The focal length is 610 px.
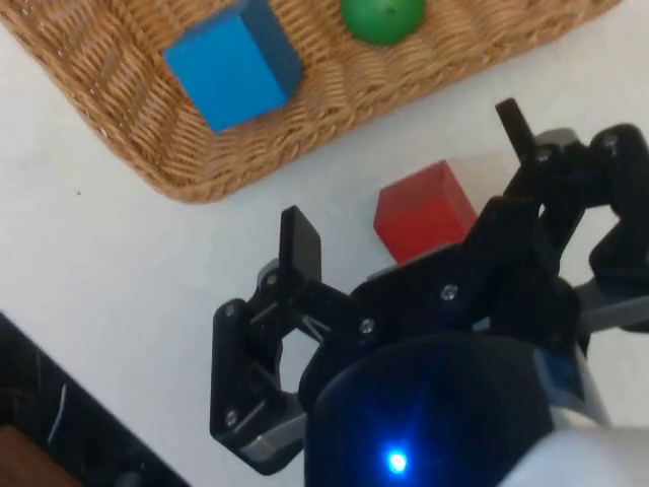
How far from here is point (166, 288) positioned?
1.675 ft

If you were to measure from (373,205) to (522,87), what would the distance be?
12.3cm

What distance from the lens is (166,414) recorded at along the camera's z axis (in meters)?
0.606

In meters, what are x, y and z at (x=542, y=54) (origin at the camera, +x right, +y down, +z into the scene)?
(0.123, -0.114, 0.355)

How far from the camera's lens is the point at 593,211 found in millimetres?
408

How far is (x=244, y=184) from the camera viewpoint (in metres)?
0.373

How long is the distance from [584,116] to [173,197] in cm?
25.4

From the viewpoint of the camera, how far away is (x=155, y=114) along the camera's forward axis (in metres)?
0.384

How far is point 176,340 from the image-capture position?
54.4 cm

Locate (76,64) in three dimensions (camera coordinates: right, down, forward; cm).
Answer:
(-14.1, -10.7, 35.1)

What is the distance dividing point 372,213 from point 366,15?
0.148m

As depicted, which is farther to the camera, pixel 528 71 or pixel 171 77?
pixel 171 77

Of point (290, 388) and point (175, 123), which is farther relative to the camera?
point (290, 388)

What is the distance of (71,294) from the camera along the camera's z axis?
53.3 centimetres

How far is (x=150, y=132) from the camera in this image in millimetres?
380

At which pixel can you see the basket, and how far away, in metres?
[202,152], 0.394 metres

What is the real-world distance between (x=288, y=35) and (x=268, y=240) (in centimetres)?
15.9

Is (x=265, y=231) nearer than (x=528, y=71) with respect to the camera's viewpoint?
No
